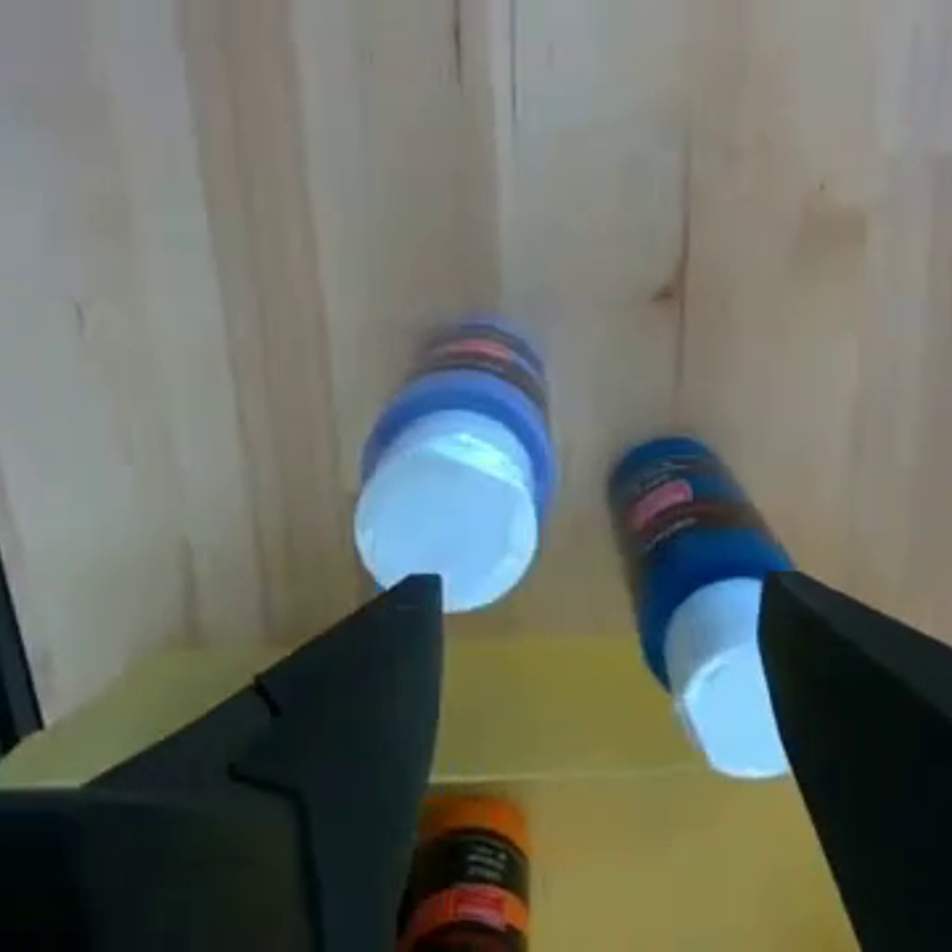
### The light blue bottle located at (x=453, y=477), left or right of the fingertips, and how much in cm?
left 2.3 cm

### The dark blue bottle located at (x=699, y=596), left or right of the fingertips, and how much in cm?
right 1.7 cm

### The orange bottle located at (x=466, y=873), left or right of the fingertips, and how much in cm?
left 3.1 cm

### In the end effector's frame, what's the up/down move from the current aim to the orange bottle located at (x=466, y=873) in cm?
down 13.2 cm

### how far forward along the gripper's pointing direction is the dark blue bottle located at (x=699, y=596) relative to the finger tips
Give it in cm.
3.6 cm

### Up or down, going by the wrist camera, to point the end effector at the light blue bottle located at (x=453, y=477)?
up

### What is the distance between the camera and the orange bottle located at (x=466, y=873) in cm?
23.7 cm

